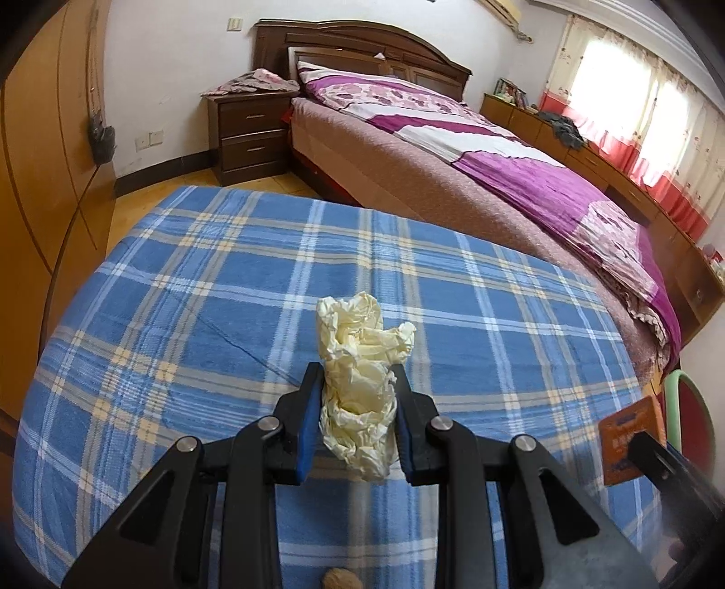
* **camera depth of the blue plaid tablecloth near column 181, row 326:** 15.1 centimeters
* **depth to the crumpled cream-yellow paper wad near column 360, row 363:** 9.6 centimeters
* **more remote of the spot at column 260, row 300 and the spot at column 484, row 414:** The spot at column 260, row 300
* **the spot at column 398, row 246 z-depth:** 24.7 centimeters
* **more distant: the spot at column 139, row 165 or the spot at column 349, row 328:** The spot at column 139, row 165
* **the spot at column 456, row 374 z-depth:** 17.0 centimeters
